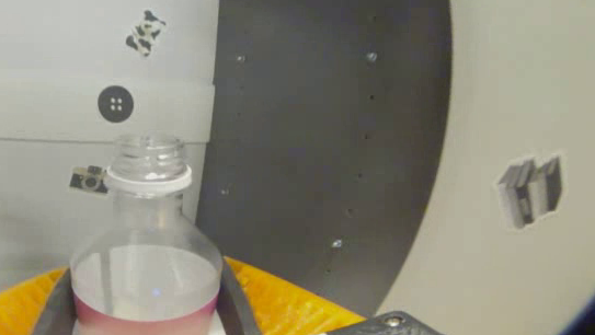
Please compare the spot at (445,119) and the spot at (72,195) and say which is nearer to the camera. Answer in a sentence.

Comparing the spot at (445,119) and the spot at (72,195), the smaller distance from the camera belongs to the spot at (445,119).

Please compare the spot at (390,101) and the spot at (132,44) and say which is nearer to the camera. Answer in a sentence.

Comparing the spot at (390,101) and the spot at (132,44), the smaller distance from the camera belongs to the spot at (390,101).

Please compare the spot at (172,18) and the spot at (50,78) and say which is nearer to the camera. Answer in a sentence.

Comparing the spot at (172,18) and the spot at (50,78), the smaller distance from the camera belongs to the spot at (50,78).

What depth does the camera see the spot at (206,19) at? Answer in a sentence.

The camera is separated from the spot at (206,19) by 14.3 inches.

